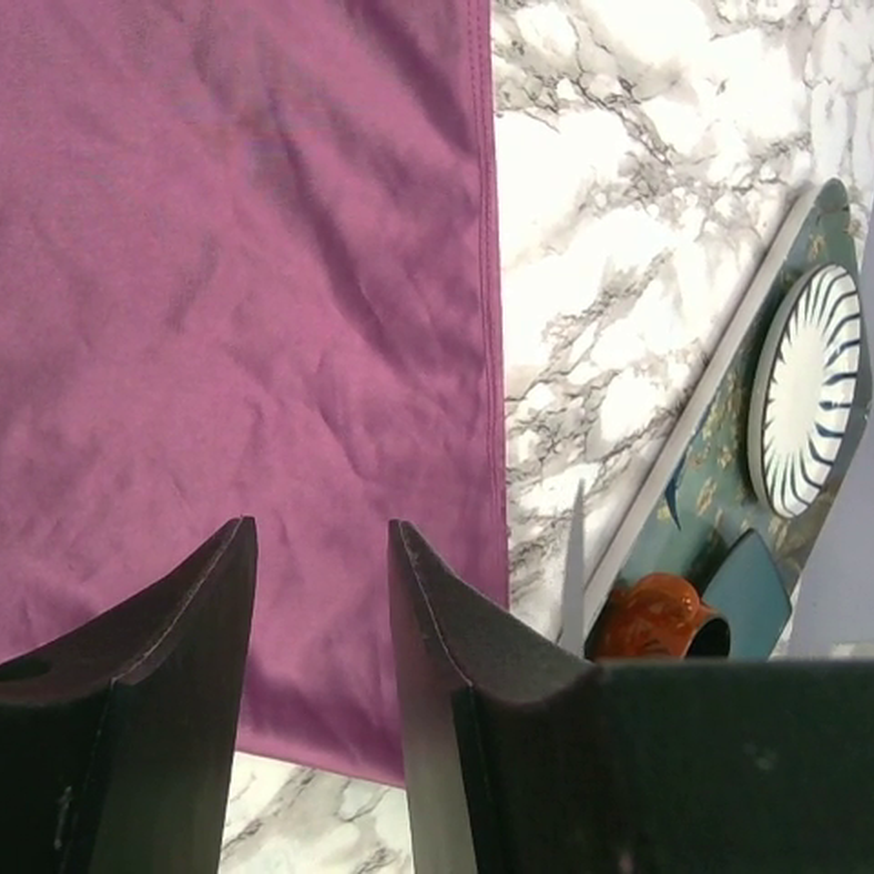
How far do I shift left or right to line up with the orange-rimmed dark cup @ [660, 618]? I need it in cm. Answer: Close to 18 cm right.
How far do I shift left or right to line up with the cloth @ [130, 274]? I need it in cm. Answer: Close to 6 cm left.
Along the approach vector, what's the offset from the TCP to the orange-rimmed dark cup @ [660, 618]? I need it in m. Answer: About 0.10 m.
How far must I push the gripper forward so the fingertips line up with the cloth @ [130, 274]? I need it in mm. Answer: 100 mm along the approach axis.
